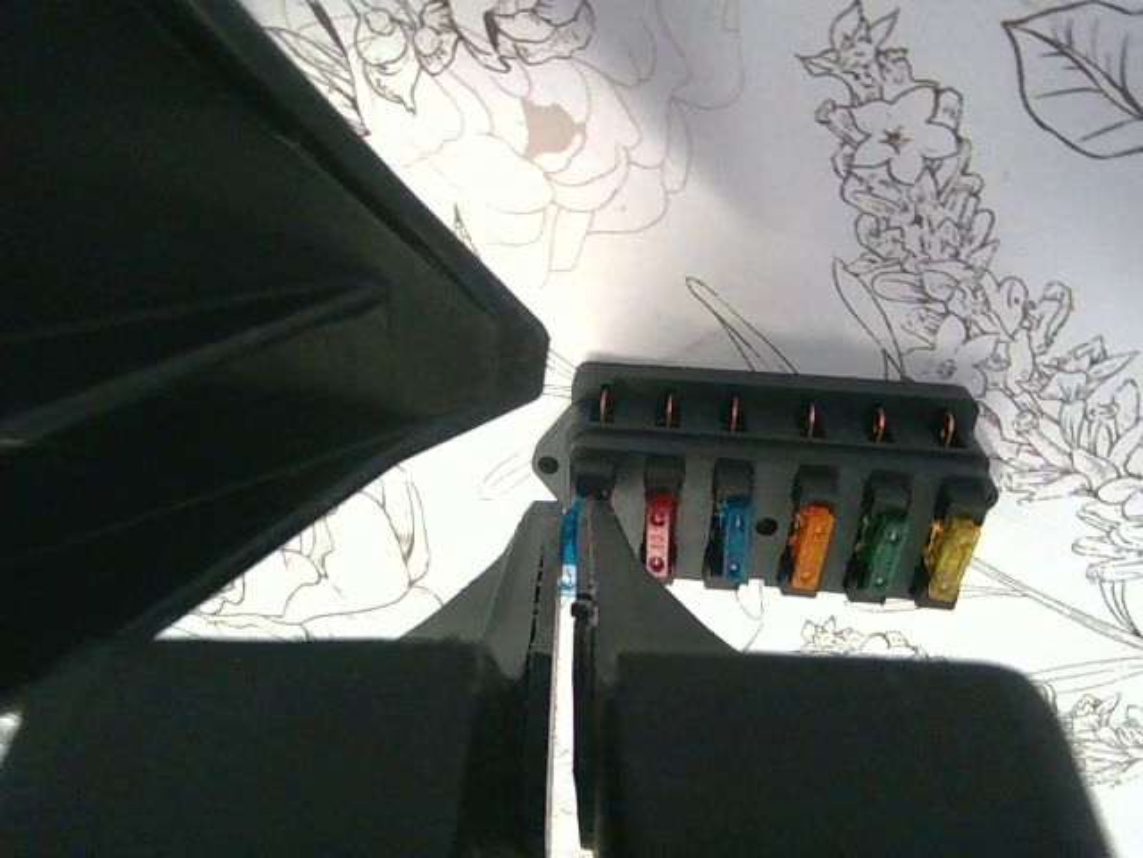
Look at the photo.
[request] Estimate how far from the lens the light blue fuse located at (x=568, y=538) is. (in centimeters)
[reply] 11.9 centimeters.
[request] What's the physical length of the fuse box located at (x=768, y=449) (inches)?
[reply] 4.2 inches.
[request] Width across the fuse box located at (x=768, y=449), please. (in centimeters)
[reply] 4.8 centimeters.
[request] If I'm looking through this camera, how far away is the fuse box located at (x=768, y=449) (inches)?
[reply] 5.9 inches.
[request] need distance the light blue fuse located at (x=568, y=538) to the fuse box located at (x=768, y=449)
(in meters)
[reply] 0.054 meters.
